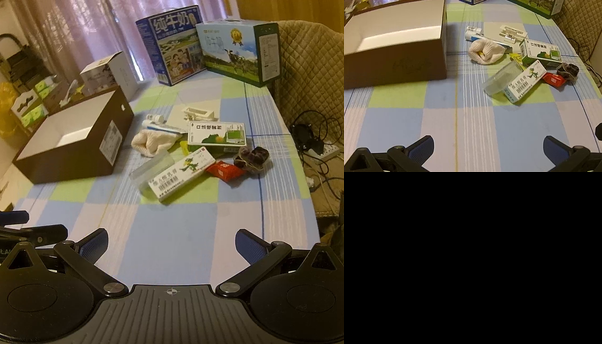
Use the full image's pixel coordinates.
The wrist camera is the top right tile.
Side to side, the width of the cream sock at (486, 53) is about 8.3 cm.
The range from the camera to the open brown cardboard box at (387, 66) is 30.8 cm.
